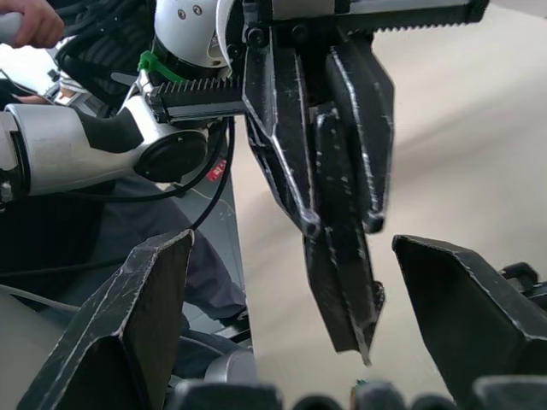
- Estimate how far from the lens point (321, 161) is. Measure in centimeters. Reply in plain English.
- From the viewpoint of this photo, point (321, 161) is 7.5 cm away.
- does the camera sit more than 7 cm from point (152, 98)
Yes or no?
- yes
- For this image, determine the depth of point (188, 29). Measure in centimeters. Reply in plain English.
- Along the camera's viewing axis, point (188, 29) is 19.9 cm out.
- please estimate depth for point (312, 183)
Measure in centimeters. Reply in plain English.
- By my estimate, point (312, 183) is 7.0 cm from the camera.
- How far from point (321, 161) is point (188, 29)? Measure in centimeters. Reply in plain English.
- The straight-line distance between point (188, 29) and point (321, 161) is 16.8 cm.
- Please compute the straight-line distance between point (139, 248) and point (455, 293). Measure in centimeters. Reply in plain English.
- The Euclidean distance from point (139, 248) to point (455, 293) measures 7.2 cm.
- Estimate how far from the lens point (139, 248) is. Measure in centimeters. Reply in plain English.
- Point (139, 248) has a depth from the camera of 7.7 cm.
